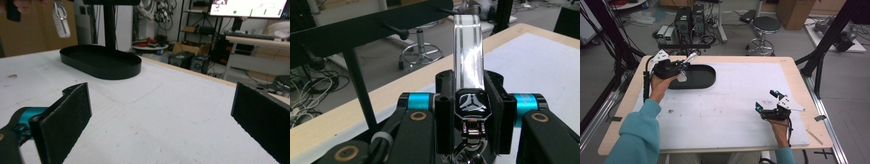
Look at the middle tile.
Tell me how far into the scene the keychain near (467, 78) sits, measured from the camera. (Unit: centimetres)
9.4 cm or so.
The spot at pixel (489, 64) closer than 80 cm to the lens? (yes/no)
Yes.
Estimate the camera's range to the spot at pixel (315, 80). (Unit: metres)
About 1.487 m.
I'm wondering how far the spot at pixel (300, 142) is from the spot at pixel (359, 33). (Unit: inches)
It's about 10.0 in.
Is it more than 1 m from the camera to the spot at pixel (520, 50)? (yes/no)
No.
